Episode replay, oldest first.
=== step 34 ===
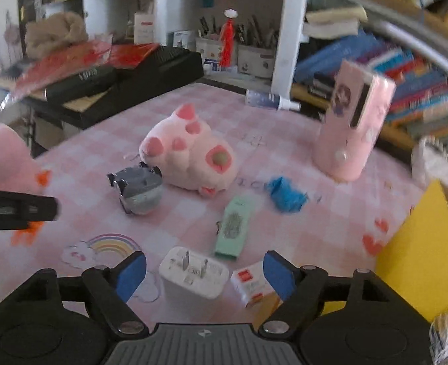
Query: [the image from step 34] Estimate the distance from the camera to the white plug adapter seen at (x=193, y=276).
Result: ~0.152 m
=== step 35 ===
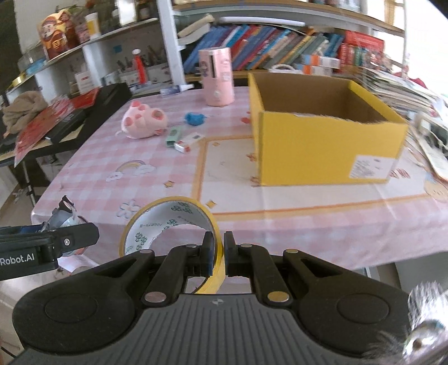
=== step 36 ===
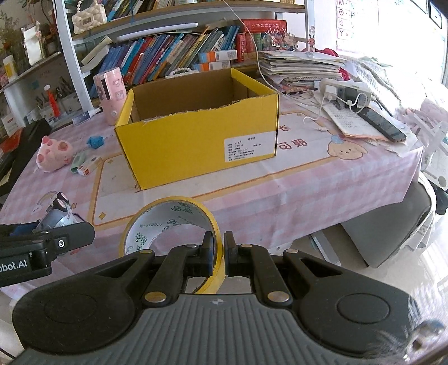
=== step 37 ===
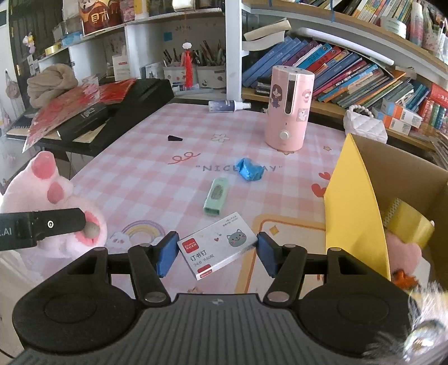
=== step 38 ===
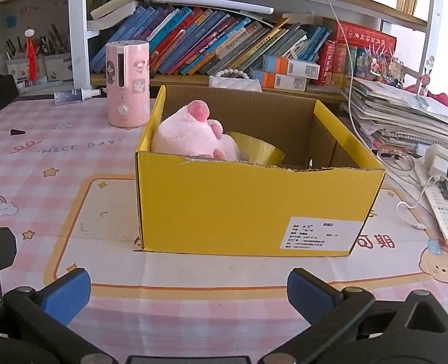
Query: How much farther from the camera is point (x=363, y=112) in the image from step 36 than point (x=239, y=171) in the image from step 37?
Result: 0.086 m
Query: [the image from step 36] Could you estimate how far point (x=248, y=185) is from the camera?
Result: ~0.325 m
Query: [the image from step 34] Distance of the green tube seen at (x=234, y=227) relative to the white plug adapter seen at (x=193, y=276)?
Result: ~0.087 m
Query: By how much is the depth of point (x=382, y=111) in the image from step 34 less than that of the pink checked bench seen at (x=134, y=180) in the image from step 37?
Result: 0.082 m
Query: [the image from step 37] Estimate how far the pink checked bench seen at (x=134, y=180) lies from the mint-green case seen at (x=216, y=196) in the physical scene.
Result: ~0.161 m
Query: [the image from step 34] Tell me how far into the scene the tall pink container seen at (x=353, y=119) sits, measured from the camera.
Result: ~0.289 m
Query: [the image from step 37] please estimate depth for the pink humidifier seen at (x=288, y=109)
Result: ~0.354 m
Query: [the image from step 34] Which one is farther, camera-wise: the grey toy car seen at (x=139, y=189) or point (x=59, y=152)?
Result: Point (x=59, y=152)
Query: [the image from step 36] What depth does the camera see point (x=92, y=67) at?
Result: ~0.608 m
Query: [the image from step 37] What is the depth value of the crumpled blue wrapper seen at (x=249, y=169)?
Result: ~0.339 m
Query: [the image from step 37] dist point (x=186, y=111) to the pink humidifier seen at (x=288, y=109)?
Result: ~0.325 m
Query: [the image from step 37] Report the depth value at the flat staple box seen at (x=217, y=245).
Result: ~0.136 m
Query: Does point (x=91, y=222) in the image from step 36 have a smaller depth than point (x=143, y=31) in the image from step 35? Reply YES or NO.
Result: YES
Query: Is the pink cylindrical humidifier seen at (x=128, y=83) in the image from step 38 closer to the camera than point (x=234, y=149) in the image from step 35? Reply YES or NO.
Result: NO
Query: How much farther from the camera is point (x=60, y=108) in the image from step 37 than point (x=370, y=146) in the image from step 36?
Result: 0.236 m
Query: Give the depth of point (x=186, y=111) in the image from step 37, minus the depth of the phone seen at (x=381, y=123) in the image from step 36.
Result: 0.173 m
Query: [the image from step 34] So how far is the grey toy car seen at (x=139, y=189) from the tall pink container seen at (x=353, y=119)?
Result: ~0.274 m
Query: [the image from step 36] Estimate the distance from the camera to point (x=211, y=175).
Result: ~0.347 m
